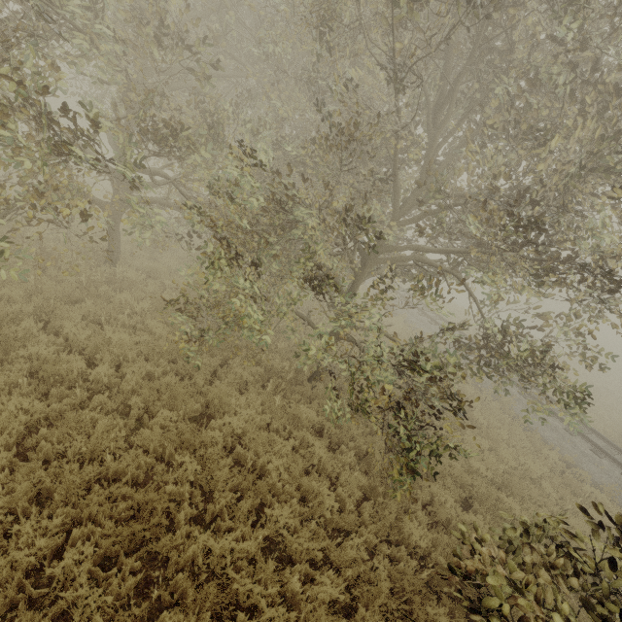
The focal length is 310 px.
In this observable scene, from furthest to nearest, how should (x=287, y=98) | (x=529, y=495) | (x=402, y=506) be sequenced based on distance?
(x=529, y=495), (x=287, y=98), (x=402, y=506)

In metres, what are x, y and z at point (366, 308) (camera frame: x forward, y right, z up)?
(5.61, 1.01, 0.04)

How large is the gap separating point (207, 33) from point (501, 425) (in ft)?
52.7

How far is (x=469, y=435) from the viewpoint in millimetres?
9781

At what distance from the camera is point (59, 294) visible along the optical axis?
7.68m

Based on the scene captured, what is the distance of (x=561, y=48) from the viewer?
14.3 feet

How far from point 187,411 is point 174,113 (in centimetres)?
605

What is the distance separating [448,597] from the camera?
18.0 feet

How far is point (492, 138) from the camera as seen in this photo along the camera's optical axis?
6.36 m

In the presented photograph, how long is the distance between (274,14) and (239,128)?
3069mm

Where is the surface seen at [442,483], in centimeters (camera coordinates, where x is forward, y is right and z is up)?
(728, 308, -404)

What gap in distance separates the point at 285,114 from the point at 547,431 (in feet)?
46.3

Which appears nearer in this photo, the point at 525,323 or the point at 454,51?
the point at 454,51

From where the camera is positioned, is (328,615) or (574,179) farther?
(574,179)

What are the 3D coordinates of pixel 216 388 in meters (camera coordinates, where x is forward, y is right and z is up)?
(6.77, -2.06, -1.68)

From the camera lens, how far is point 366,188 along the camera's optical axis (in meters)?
8.80

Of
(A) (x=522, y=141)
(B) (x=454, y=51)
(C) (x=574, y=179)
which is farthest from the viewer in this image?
(B) (x=454, y=51)

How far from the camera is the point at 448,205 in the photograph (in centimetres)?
595

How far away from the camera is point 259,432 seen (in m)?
6.66

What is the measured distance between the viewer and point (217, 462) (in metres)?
5.55

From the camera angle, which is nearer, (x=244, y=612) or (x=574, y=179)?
(x=244, y=612)

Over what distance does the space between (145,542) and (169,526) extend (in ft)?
1.26
